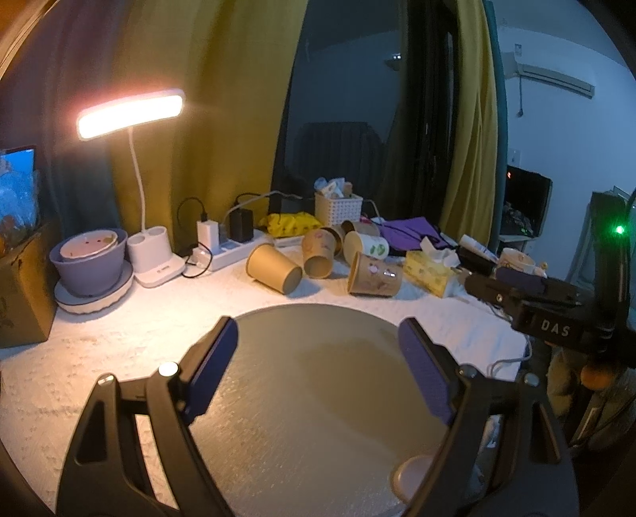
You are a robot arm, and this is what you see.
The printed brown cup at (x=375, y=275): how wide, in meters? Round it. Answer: It measures about 0.06 m.
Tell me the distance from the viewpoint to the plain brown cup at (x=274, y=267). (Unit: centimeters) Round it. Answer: Around 38 cm.
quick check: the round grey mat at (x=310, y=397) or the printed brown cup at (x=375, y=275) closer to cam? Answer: The round grey mat, by the look of it.
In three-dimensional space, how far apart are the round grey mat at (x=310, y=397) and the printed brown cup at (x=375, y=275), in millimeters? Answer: They're about 223 mm apart.
